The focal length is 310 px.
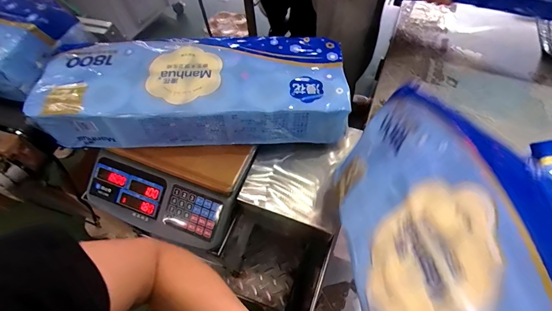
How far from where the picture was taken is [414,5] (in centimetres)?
93.6

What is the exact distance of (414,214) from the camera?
31.2 centimetres

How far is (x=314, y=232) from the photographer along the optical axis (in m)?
0.865

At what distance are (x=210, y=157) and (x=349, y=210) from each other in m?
0.300

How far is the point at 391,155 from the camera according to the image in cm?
40.8

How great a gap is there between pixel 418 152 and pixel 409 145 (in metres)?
0.027

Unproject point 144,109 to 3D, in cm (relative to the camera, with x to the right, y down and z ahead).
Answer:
(-21.8, -7.7, 51.8)

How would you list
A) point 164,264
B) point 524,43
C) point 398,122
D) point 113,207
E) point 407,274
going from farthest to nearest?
point 524,43
point 113,207
point 398,122
point 164,264
point 407,274

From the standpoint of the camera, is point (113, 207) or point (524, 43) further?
point (524, 43)

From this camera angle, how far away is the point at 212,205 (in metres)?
0.594

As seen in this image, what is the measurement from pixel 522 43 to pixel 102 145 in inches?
42.79

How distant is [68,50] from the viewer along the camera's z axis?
591 millimetres

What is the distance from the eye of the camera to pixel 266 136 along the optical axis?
0.601 m

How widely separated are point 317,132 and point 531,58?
68.6 centimetres

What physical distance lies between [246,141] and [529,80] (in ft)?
2.502

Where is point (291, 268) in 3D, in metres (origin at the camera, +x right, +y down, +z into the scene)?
(0.042, 0.312, 0.863)

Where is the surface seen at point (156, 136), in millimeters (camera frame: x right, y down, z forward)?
(-221, -35, 578)

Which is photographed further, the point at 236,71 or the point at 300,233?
the point at 300,233

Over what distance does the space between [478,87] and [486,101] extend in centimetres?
4.7

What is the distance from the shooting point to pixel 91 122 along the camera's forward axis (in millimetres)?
541

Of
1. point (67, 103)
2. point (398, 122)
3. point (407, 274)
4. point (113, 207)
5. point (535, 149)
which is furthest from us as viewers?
point (113, 207)

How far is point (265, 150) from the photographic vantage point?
63.2 centimetres
